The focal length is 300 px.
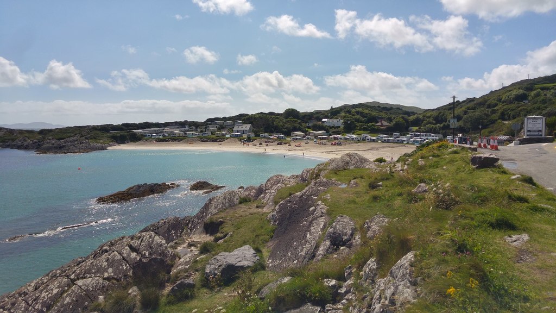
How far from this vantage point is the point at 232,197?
24047 millimetres

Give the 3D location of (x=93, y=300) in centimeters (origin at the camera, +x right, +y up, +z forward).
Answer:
(-756, -587, 1227)

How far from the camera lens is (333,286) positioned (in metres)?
8.54

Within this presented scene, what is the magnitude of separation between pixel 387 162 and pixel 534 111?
62.0m

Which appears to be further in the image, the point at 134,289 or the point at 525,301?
the point at 134,289

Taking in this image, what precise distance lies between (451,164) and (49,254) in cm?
2784

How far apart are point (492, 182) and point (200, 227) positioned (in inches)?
660

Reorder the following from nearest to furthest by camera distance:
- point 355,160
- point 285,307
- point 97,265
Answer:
point 285,307 < point 97,265 < point 355,160

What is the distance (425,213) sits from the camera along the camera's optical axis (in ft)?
32.3

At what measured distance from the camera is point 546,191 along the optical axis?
1109cm

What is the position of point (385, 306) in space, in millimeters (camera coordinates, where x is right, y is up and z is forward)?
(2143, -2974, 5969)

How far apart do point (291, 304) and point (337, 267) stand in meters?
1.95

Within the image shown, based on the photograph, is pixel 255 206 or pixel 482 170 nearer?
pixel 482 170

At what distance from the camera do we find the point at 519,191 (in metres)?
11.1

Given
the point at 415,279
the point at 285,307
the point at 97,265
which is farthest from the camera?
the point at 97,265

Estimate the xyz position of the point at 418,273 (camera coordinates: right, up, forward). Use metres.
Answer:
(2.92, -2.42, 6.23)

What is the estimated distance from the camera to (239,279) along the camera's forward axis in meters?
11.1

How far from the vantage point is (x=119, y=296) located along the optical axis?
36.7 feet

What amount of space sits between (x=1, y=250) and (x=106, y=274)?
15.9 metres

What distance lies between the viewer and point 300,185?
22.0 m

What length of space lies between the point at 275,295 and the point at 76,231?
25.2 m

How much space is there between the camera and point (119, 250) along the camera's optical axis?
15188mm

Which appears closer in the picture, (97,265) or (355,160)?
(97,265)
